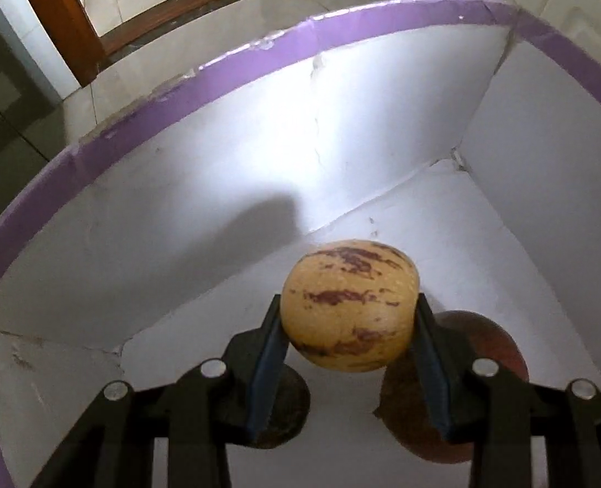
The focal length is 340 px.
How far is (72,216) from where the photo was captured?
0.287 feet

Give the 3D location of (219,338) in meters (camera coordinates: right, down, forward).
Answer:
(-0.043, 0.049, 0.168)

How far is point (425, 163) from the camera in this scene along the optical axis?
0.18m

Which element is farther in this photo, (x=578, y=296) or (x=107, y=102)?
(x=107, y=102)

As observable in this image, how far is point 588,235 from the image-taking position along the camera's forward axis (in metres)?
0.12

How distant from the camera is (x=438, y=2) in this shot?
85 millimetres

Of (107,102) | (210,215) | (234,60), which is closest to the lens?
(234,60)

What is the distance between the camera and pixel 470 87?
12.8 centimetres

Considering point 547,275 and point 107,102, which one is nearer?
point 547,275

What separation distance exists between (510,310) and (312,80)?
0.506 feet

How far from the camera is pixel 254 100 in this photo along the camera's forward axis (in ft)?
0.32

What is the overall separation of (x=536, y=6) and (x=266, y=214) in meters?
0.81

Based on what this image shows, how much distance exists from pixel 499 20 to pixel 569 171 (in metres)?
0.07

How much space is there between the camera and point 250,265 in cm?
17.8

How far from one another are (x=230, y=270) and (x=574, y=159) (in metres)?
0.17

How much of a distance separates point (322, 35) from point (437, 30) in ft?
0.14

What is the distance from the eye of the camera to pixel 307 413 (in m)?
0.14

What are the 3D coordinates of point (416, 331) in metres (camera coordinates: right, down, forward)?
(0.035, 0.027, 0.098)

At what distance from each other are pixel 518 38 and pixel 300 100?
92mm

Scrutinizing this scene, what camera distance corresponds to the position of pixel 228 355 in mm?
90

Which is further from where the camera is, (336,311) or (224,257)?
(224,257)

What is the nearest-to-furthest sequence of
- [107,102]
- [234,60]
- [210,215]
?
1. [234,60]
2. [210,215]
3. [107,102]

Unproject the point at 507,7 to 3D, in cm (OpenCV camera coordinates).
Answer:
(7.4, -8.8, 8.6)
